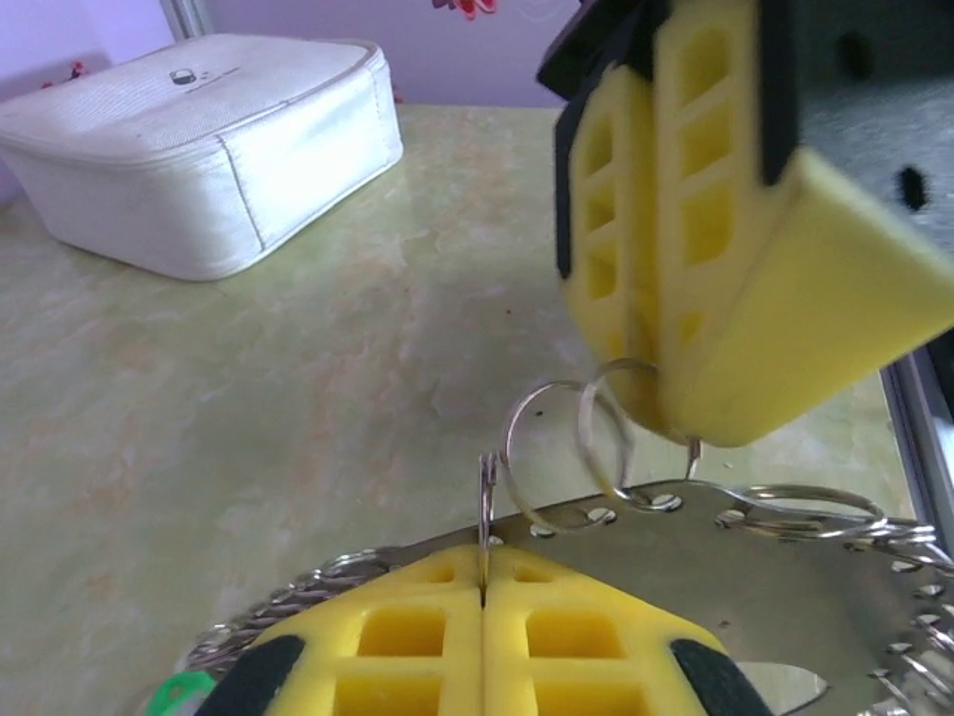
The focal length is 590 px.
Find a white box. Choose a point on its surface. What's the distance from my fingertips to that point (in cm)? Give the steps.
Where the fingertips would meet: pixel (483, 540), depth ~ 9.5 cm
White box: pixel (176, 163), depth ~ 35.3 cm
Forward = object depth - fingertip depth = 35.3 - 9.5 = 25.8 cm
Right of the fingertips ~ -18.4 cm
Down from the fingertips ~ -14.8 cm
Distance = sqrt(forward**2 + right**2 + down**2) = sqrt(25.8**2 + (-18.4)**2 + (-14.8)**2) = 35.0 cm
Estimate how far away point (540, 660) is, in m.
0.061
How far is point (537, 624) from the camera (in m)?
0.071
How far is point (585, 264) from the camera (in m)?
0.109
